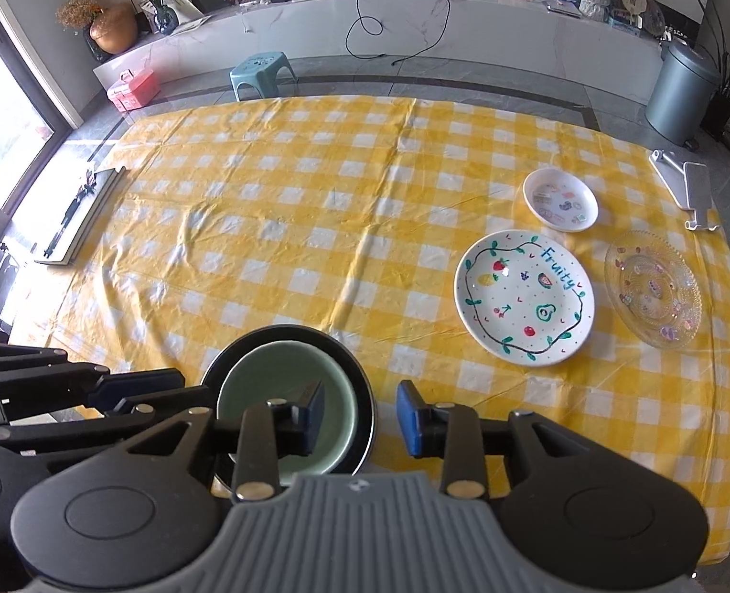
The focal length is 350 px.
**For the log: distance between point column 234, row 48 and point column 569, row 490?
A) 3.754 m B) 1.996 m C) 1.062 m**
B

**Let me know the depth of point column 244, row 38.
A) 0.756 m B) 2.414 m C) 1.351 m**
C

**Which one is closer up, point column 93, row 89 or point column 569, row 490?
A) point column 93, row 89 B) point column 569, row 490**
B

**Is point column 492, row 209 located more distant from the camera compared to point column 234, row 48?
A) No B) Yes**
A

